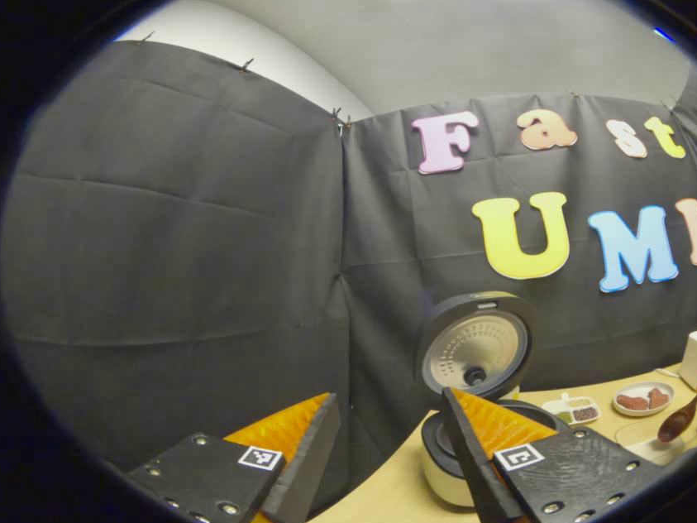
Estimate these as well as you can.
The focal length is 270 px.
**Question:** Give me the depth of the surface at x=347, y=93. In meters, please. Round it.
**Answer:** ~2.44 m

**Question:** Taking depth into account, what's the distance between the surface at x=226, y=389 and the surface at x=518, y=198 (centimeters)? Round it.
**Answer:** ~122 cm

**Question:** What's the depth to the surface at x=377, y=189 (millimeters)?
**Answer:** ~1138 mm

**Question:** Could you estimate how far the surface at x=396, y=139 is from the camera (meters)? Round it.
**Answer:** ~1.15 m

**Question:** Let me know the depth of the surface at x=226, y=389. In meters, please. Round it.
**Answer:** ~0.63 m

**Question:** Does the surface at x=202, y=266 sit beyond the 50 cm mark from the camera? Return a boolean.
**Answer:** true

